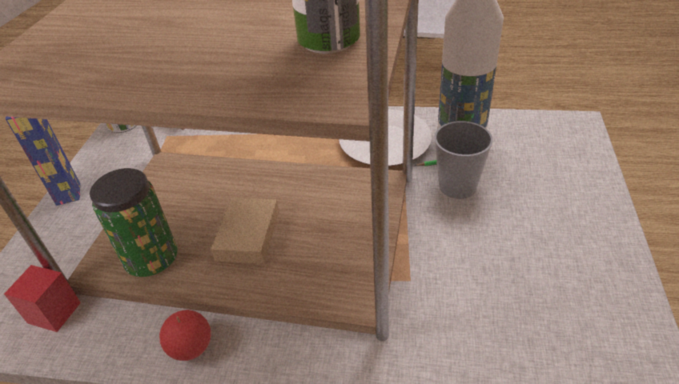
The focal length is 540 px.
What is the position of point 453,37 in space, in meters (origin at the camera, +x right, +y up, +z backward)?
(0.175, 0.237, -0.833)

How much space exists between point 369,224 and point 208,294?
0.256m

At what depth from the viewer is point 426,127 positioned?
1.001 metres

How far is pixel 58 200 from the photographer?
3.030 feet

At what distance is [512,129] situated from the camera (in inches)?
39.58

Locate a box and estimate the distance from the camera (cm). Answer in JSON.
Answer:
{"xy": [46, 158], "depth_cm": 86.7}

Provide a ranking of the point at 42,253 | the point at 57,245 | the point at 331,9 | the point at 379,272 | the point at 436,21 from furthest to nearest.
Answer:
the point at 436,21, the point at 57,245, the point at 42,253, the point at 379,272, the point at 331,9

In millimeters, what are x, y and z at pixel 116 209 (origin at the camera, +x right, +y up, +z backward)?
(-281, -22, -684)

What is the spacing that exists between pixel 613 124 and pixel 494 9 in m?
1.888

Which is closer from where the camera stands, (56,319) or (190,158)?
(56,319)

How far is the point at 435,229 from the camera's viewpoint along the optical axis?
835mm

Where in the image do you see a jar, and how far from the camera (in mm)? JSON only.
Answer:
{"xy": [134, 222], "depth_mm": 702}

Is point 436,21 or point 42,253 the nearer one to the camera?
point 42,253

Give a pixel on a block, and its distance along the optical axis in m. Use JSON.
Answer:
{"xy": [43, 298], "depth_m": 0.706}

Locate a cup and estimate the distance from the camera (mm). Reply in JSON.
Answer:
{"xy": [461, 167], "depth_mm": 822}

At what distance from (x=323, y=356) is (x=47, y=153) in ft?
1.796

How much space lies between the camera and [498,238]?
2.665 ft

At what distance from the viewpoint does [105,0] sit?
2.370 ft

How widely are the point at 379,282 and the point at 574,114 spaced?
62.5cm

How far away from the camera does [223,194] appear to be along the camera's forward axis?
0.897m

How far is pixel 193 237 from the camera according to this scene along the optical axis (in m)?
0.830
